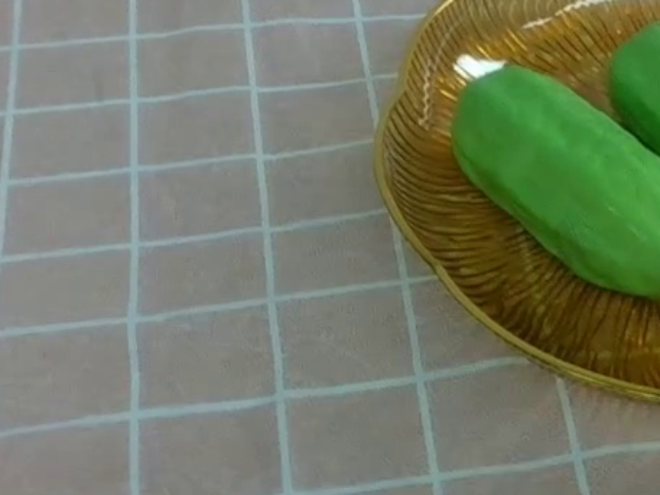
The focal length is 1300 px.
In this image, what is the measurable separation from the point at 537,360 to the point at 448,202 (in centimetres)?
9.9

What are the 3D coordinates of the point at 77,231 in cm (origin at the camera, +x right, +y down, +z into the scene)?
(-9.2, -0.5, 51.0)

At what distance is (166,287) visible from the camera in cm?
48.6

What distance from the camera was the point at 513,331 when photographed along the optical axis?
1.457ft

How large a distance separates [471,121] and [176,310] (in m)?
0.125

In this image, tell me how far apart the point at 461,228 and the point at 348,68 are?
0.357 ft

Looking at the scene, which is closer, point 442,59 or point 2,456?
point 2,456

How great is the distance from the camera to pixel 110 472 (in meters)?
0.435

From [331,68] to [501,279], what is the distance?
140 millimetres

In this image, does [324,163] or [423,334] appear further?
[324,163]

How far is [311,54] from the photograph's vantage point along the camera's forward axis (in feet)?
1.861

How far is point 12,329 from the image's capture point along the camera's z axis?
47.8 centimetres

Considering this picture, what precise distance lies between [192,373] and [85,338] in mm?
41

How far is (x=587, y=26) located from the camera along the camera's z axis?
54.0 centimetres

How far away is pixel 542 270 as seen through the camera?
473 millimetres

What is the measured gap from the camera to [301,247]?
493 millimetres

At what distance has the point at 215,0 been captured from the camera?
595 millimetres

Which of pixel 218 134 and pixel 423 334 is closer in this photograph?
pixel 423 334

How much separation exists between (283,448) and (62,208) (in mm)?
143

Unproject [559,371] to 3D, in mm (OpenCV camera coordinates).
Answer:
(74, 40, 419)

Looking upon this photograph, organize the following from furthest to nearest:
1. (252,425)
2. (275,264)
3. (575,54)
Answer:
(575,54)
(275,264)
(252,425)

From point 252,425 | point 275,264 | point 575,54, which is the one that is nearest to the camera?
point 252,425

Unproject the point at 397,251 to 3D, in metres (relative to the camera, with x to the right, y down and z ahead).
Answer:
(0.025, 0.002, 0.486)
